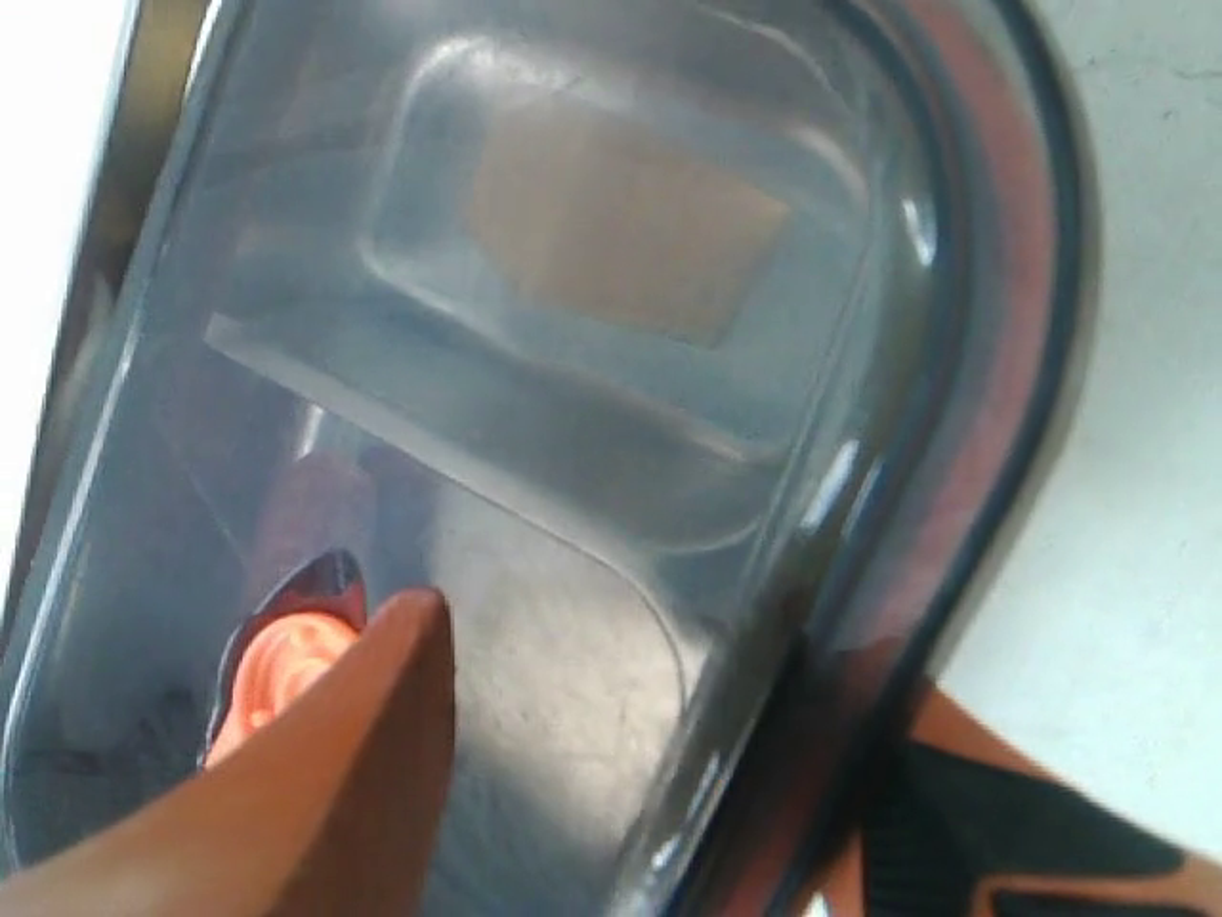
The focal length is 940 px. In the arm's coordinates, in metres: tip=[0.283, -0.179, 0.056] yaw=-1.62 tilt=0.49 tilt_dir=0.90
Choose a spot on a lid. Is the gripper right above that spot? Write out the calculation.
Lid: pixel (548, 224)
Spot straight below the gripper: (759, 552)
Offset right in the picture: about -0.045 m
Offset up in the picture: about 0.066 m
Picture right, in the arm's axes = (cos(yaw), sin(yaw)) = (cos(-1.62), sin(-1.62)) = (-0.049, -0.999)
Picture up, in the arm's axes = (-sin(yaw), cos(yaw)) = (0.999, -0.049)
Move = offset right * picture right + offset up * picture up = -0.045 * (-0.049, -0.999) + 0.066 * (0.999, -0.049) = (0.068, 0.042) m
Target = tip + move = (0.283, -0.179) + (0.068, 0.042) = (0.351, -0.137) m
Distance to move = sqrt(0.068^2 + 0.042^2) = 0.080 m
Lined up (within 0.02 m)? 0.080 >= 0.02, so no
